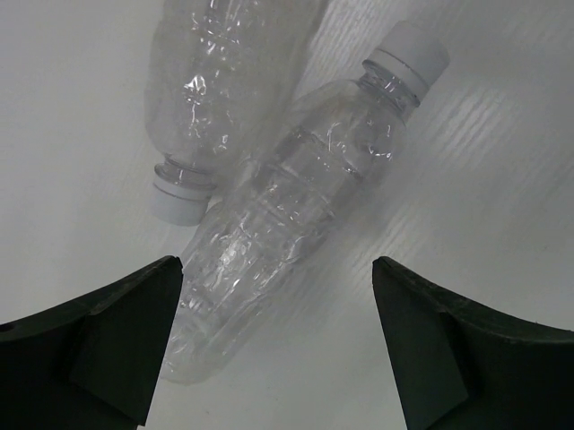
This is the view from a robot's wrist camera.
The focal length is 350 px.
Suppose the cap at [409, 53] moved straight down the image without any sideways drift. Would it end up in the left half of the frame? no
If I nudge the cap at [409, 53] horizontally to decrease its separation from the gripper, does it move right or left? left
